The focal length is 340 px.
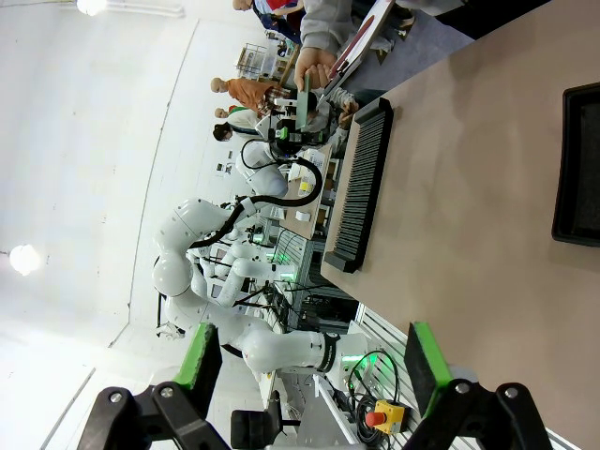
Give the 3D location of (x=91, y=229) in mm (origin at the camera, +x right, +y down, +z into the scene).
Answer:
(-3268, -62, 4562)

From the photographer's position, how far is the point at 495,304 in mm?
416

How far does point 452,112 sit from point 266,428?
3.12 metres

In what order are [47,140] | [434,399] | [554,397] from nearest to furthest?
1. [434,399]
2. [554,397]
3. [47,140]

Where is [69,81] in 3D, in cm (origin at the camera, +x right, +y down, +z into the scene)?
(-373.4, -245.1, 414.6)

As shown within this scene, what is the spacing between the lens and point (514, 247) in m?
0.40

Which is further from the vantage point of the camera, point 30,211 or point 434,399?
point 30,211

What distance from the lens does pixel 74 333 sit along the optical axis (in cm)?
385.1

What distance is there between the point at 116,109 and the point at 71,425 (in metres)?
4.39

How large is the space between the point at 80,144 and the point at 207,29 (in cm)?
276.7

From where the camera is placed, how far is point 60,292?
4.46 metres

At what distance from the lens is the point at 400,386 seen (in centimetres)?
82.3

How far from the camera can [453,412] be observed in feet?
0.28

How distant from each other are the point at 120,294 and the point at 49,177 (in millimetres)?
2231

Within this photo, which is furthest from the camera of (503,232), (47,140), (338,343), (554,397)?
(47,140)

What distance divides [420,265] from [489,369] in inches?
10.48

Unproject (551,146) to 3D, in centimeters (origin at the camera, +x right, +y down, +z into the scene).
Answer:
(33.5, -11.6, 35.5)

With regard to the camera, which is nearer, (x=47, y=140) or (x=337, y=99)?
(x=337, y=99)

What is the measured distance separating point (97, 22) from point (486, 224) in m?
6.29

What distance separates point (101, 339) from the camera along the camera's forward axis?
3.96 meters

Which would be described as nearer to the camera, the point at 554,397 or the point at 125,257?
the point at 554,397

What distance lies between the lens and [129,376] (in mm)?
3319

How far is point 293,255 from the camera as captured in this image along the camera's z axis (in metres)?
2.31
